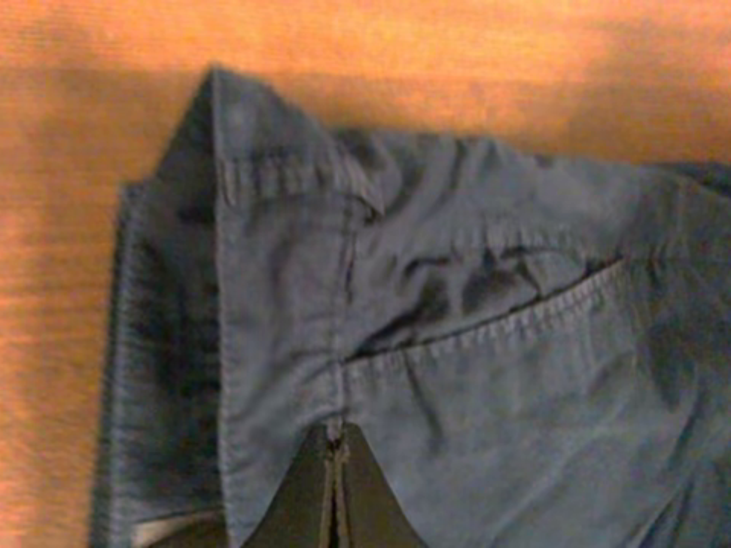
* **pixel 448,146 observed depth:** 18.3 cm
* **est. distance pixel 655,443 to pixel 230,47:** 23.9 cm
* **viewer distance to pixel 711,407:** 21.8 cm
* **distance from camera to pixel 696,253:** 26.0 cm
* **farther of pixel 655,443 and pixel 273,373:** pixel 655,443
